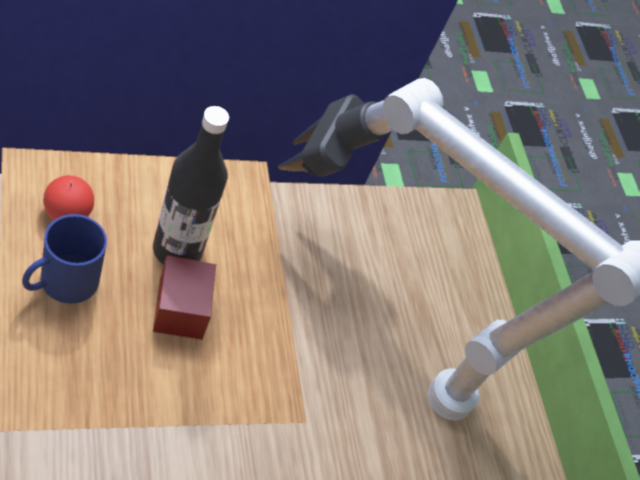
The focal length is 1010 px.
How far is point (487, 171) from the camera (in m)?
1.214
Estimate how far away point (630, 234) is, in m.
2.673
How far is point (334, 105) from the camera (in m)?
1.427
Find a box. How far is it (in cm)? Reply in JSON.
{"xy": [184, 298], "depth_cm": 138.6}
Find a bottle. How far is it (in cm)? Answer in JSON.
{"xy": [193, 193], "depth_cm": 134.1}
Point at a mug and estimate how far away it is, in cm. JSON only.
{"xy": [71, 247], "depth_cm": 143.2}
